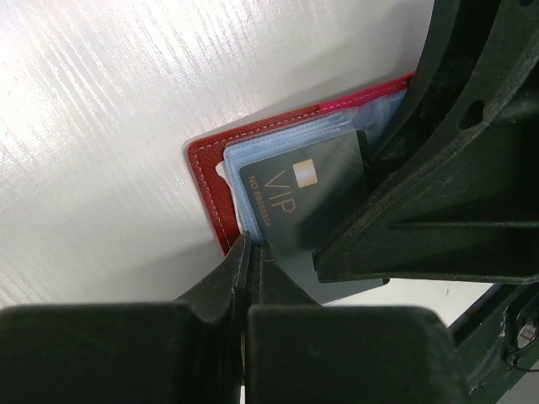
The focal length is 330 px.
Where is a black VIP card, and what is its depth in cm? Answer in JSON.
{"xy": [304, 189], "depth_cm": 14.3}
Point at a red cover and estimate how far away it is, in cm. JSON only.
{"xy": [205, 151], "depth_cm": 13.4}
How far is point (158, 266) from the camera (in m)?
0.138
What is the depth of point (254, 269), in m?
0.104
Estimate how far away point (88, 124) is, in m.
0.113
